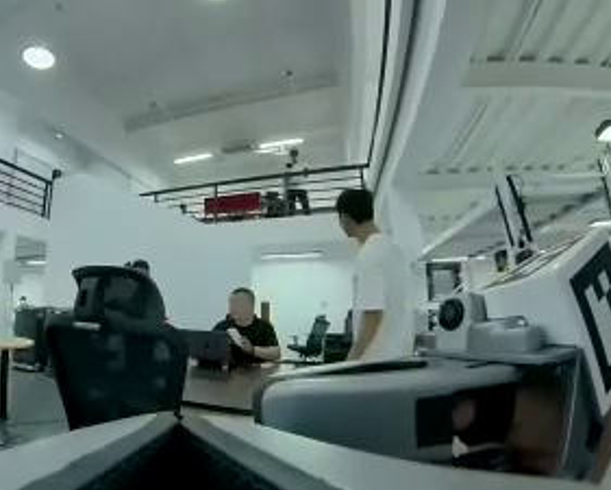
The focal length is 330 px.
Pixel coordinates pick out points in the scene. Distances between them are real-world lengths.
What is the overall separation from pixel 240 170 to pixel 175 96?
3.08 meters

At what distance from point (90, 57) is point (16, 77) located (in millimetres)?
1529

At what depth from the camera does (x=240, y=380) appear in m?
1.72

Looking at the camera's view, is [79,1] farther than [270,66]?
No

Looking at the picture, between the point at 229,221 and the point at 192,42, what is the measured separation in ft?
11.42

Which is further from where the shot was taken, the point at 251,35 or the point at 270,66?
the point at 270,66

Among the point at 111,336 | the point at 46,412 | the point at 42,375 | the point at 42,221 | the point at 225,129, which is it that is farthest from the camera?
the point at 225,129

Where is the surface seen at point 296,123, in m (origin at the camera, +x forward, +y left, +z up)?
(8.411, 0.108, 3.101)

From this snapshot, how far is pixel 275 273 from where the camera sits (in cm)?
704.2

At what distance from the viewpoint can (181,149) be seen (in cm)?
862.5

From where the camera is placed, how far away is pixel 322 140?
30.842 ft

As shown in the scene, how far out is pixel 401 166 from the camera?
3.16 m

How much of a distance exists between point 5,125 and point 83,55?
204.4 centimetres

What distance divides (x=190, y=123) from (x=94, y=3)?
389.9 centimetres

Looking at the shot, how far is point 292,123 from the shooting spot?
8.37 meters

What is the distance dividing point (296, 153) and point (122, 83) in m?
5.01

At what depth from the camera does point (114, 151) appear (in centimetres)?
715.1

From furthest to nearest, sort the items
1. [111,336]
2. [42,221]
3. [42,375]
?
[42,221]
[42,375]
[111,336]

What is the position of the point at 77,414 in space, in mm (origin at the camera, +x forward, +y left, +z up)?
(792, 682, -562)

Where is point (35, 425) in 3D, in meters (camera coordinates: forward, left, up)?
(1.947, 2.189, -1.640)

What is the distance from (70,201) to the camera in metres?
4.93

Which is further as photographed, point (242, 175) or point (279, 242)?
point (242, 175)

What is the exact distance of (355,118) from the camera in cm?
714.2
